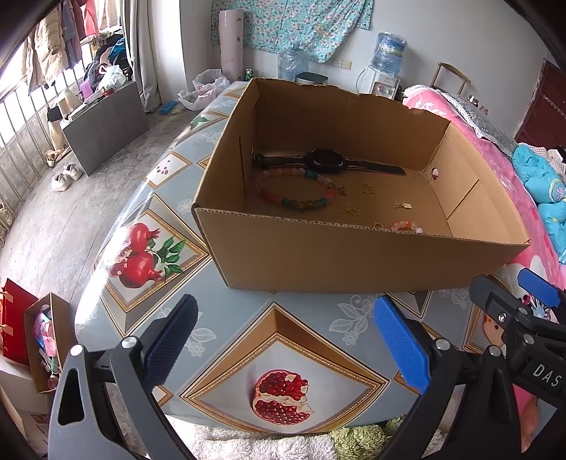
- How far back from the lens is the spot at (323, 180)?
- Somewhere near 26.3 cm.
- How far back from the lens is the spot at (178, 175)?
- Somewhere near 26.4 cm.
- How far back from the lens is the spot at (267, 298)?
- Somewhere near 18.7 cm.
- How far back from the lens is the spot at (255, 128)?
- Somewhere near 26.4 cm.
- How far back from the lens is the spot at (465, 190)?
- Somewhere near 21.0 cm.
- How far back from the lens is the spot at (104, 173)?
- Somewhere near 92.6 cm.
